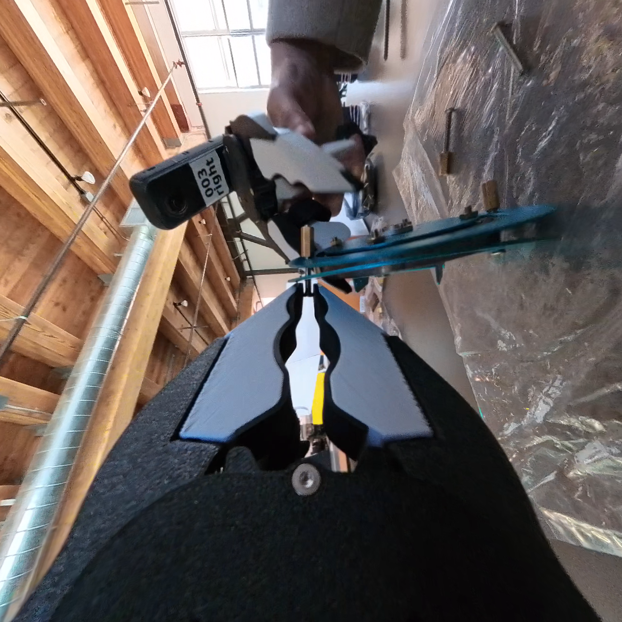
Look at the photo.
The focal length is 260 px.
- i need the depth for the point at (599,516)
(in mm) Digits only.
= 103
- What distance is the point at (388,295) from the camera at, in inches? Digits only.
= 13.7
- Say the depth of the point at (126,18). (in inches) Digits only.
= 138.5
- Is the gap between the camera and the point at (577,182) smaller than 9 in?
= yes
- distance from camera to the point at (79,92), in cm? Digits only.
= 276.9
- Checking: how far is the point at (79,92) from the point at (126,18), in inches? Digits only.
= 70.3
